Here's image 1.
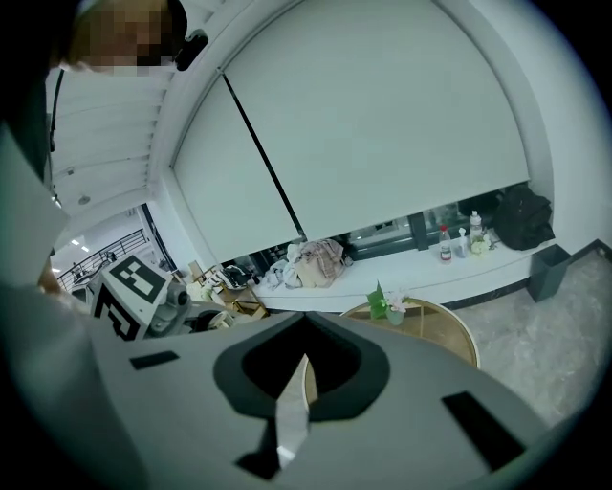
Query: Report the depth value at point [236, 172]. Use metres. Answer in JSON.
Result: {"answer_m": 1.21}
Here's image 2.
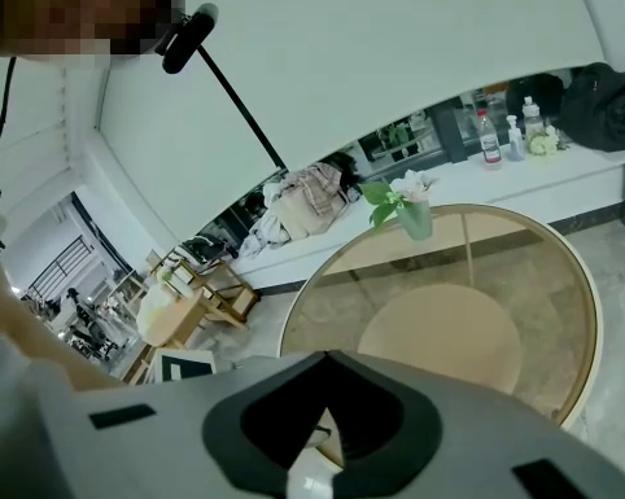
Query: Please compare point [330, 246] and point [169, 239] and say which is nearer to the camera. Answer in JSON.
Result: {"answer": "point [330, 246]"}
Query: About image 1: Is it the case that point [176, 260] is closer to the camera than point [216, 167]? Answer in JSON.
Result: {"answer": false}
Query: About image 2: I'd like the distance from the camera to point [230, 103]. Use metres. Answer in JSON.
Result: {"answer_m": 0.91}
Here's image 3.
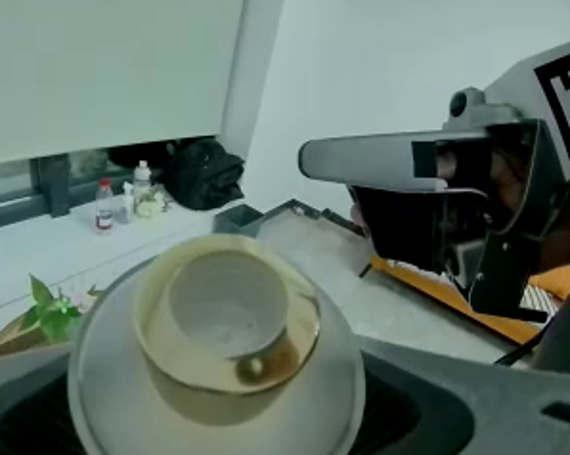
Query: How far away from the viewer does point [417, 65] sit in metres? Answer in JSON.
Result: {"answer_m": 1.92}
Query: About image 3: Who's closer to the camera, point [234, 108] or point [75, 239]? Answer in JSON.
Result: {"answer": "point [75, 239]"}
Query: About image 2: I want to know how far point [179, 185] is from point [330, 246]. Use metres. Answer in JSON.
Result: {"answer_m": 1.41}
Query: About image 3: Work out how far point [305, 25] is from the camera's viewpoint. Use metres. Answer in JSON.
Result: {"answer_m": 1.43}
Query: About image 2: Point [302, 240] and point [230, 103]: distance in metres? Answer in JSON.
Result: {"answer_m": 0.88}
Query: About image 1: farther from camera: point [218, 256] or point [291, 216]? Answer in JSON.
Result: {"answer": "point [218, 256]"}
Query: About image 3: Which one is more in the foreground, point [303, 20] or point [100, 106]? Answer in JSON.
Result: {"answer": "point [100, 106]"}
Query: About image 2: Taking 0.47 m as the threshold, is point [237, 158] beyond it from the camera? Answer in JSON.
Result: {"answer": true}
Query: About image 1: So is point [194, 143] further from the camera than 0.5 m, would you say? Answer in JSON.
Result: {"answer": true}
